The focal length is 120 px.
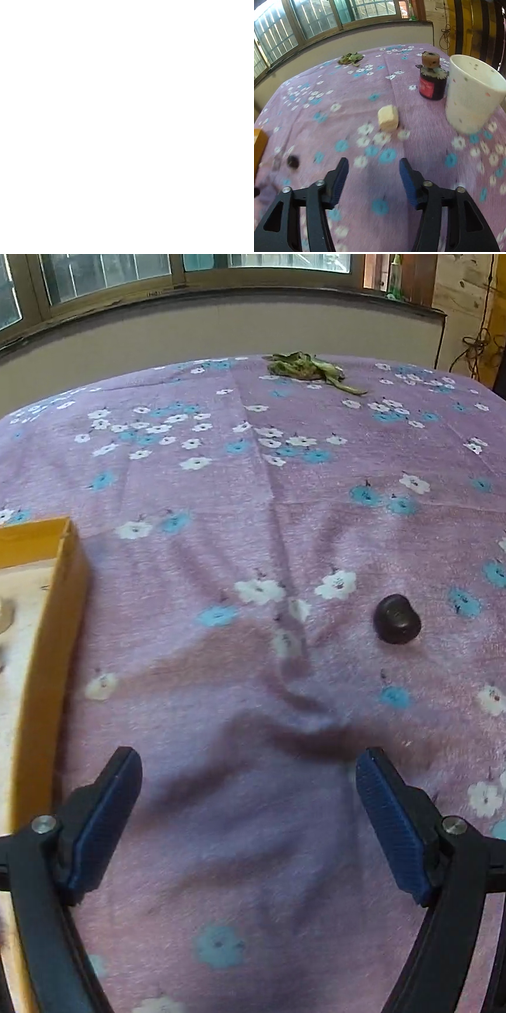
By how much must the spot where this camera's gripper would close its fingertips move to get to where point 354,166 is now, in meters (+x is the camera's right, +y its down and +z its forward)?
(-0.029, 0.019, 0.037)

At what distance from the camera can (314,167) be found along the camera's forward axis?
0.170 meters

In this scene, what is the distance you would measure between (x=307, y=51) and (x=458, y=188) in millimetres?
1427

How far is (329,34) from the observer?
88.9 cm

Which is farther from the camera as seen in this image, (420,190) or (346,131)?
(346,131)

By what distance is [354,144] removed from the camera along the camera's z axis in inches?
7.43

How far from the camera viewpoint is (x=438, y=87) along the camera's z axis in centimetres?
19.6

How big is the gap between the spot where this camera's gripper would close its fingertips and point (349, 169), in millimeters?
56

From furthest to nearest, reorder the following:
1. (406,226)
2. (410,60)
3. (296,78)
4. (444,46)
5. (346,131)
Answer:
1. (444,46)
2. (296,78)
3. (410,60)
4. (346,131)
5. (406,226)

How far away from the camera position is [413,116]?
8.05 inches

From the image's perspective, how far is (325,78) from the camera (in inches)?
14.99

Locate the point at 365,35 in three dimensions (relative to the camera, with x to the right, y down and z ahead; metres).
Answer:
(-0.125, -0.864, 0.894)

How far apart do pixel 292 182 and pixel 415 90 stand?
0.312 m

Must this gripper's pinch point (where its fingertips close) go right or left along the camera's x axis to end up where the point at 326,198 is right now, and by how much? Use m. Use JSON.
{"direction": "left", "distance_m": 0.027}

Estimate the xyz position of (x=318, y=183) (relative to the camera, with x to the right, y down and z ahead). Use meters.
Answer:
(-0.043, 0.041, 0.070)

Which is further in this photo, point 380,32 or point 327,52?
point 327,52

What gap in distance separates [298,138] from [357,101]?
0.157m

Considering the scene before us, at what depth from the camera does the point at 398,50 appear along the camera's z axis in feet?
1.418

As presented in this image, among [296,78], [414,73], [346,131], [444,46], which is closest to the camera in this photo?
[346,131]

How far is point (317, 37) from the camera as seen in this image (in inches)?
35.56

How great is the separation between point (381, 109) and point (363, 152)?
2.89 inches

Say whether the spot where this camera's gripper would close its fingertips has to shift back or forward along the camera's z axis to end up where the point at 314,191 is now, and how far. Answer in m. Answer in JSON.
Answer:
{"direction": "back", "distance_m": 0.067}

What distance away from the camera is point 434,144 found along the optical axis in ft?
0.542

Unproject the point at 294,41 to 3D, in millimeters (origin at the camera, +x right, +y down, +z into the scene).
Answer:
(-1024, -1064, 903)

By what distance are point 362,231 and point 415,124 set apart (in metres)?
0.181

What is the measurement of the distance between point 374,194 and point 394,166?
0.153ft
